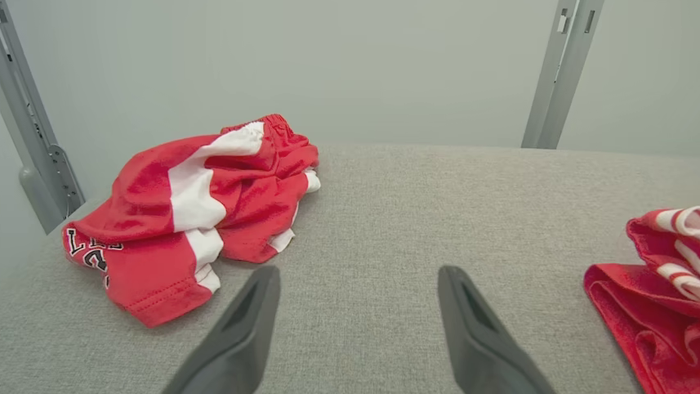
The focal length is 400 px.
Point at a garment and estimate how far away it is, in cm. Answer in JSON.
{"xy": [207, 190], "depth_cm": 28.7}
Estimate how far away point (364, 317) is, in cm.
25.1
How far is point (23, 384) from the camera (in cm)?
22.0
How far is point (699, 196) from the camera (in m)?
0.37
